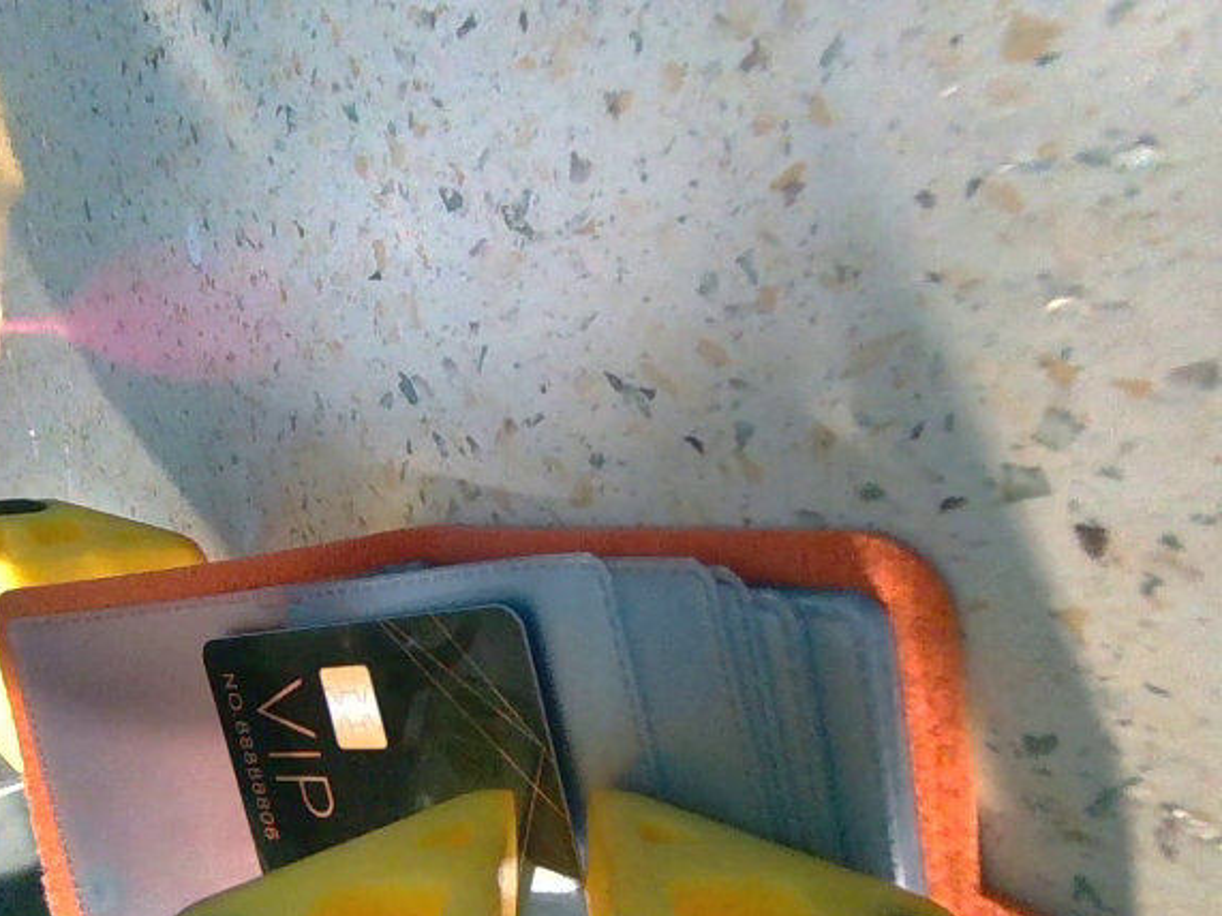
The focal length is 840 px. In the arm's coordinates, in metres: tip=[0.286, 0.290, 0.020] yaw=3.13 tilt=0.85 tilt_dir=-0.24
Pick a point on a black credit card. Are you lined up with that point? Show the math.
Black credit card: pixel (399, 726)
Where the gripper would land if lowered straight down: (552, 833)
Offset right in the picture ≈ -0.020 m
Offset up in the picture ≈ 0.008 m
Picture right, in the arm's axes = (cos(yaw), sin(yaw)) = (cos(3.13), sin(3.13)) = (-1.000, 0.012)
Picture up, in the arm's axes = (-sin(yaw), cos(yaw)) = (-0.012, -1.000)
Move = offset right × picture right + offset up × picture up = -0.020 × (-1.000, 0.012) + 0.008 × (-0.012, -1.000) = (0.020, -0.008) m
Target = tip + move = (0.286, 0.290) + (0.020, -0.008) = (0.306, 0.282) m
Length of the move = √(0.020² + (-0.008)²) = 0.022 m
Lined up (within 0.02 m)? 0.022 ≥ 0.02, so no
